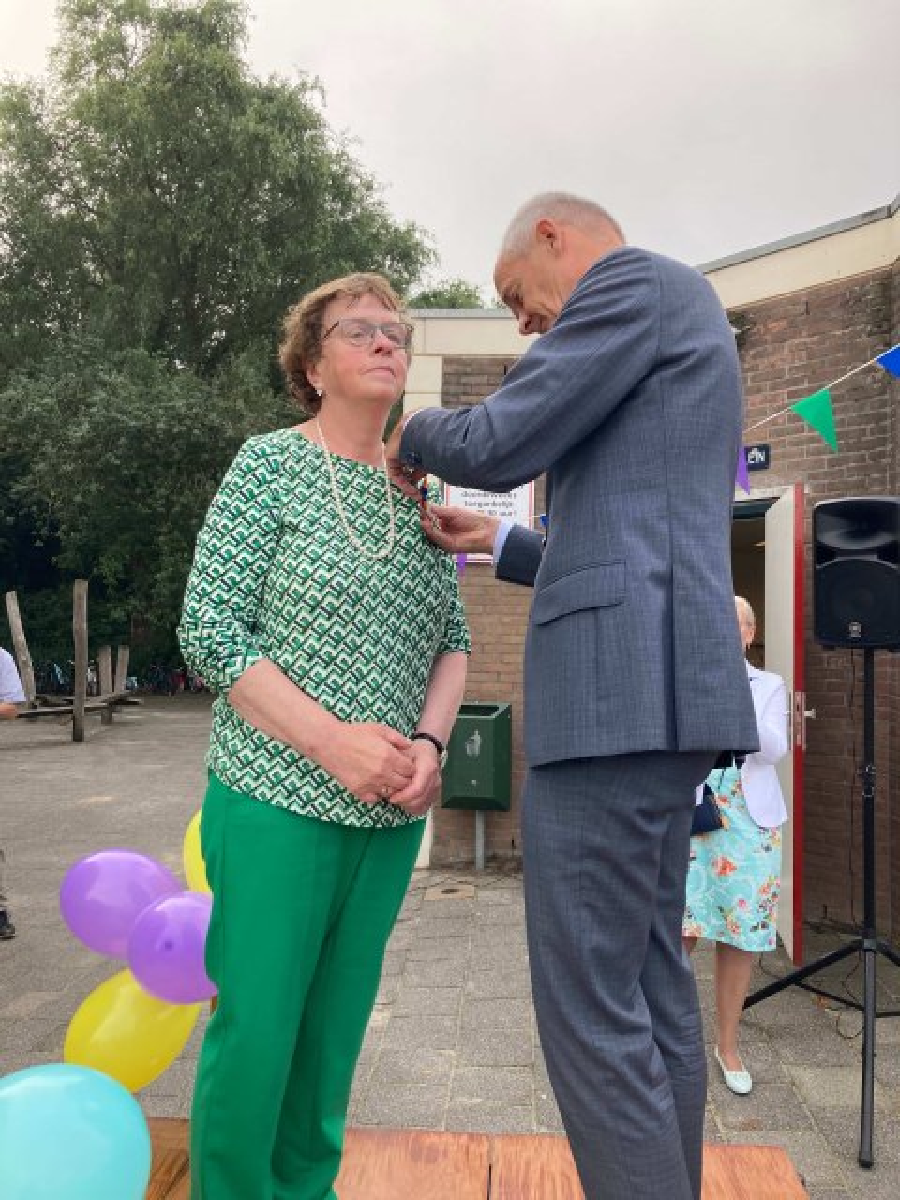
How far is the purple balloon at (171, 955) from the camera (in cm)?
248.2
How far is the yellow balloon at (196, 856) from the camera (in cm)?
295.1
